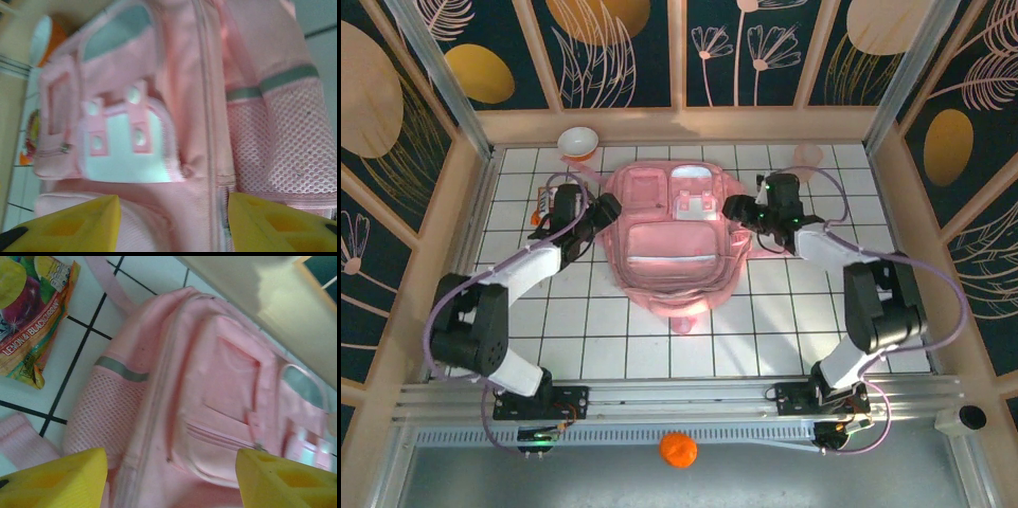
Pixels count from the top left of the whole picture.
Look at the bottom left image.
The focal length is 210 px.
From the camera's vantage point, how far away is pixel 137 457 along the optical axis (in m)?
0.152

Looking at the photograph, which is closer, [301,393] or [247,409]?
[247,409]

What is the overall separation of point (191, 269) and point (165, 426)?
0.302 metres

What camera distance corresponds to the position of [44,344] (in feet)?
0.564

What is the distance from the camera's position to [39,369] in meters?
0.170

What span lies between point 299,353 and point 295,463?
1.781 ft

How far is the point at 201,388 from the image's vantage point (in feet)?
0.601

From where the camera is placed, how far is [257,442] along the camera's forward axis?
203 millimetres

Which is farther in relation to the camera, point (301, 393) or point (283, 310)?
point (283, 310)

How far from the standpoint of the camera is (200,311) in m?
0.208

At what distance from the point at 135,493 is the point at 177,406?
71 millimetres

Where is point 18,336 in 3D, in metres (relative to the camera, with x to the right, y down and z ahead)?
(-0.114, -0.036, 0.157)

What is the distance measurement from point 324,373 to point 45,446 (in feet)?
2.255

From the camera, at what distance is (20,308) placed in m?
0.159

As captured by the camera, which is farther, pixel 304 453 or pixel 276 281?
pixel 276 281

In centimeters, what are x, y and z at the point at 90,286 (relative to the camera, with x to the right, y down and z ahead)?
(-8.7, -11.0, 23.4)

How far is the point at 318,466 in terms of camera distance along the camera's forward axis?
0.253 metres
